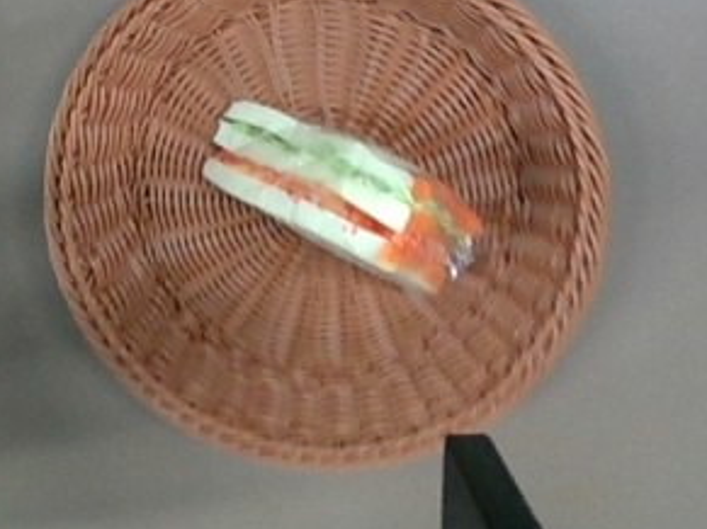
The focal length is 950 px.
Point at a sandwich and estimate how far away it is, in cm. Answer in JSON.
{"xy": [343, 192], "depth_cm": 43.7}
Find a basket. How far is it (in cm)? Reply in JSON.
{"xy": [137, 272], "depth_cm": 54.1}
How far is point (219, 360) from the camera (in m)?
0.55
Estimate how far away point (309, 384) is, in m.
0.55
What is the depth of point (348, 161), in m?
0.44
